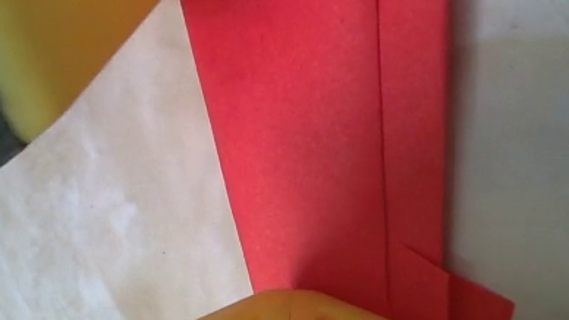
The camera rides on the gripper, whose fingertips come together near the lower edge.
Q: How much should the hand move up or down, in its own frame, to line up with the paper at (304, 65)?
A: You'd move 4.1 cm up.
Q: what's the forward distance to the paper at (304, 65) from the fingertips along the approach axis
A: That'd be 0.7 cm.
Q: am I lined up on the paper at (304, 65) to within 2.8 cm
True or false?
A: false
